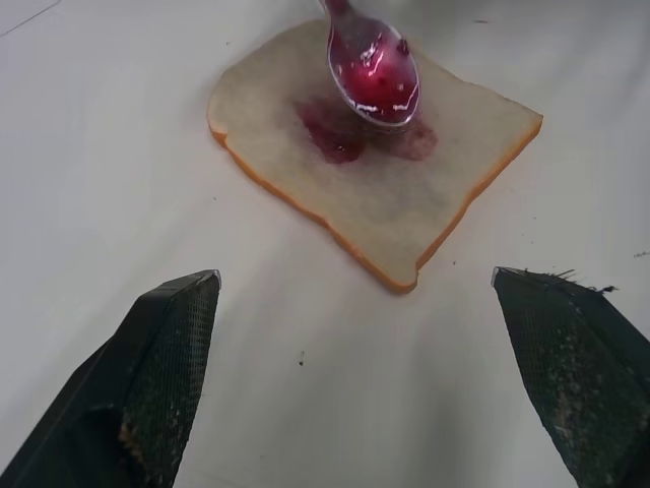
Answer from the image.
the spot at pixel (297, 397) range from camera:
0.13 meters.
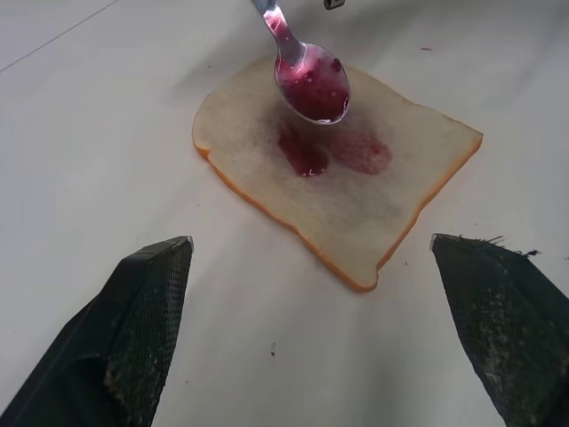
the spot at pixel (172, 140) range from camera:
0.20 meters.
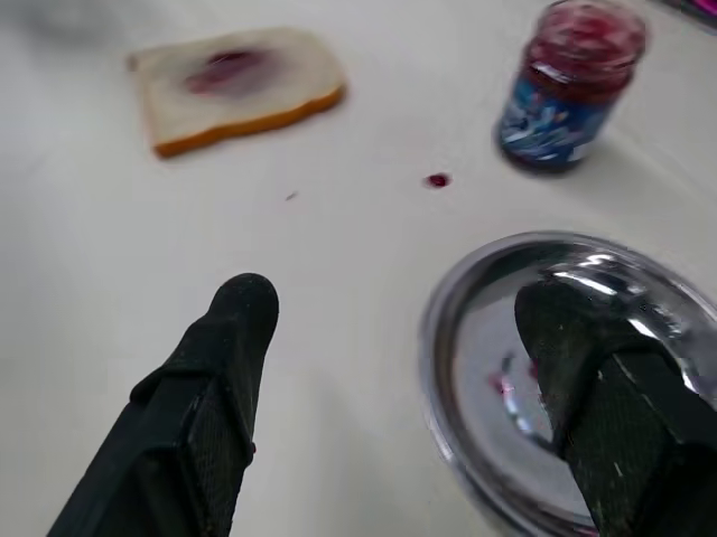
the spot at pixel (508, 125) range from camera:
0.27 meters.
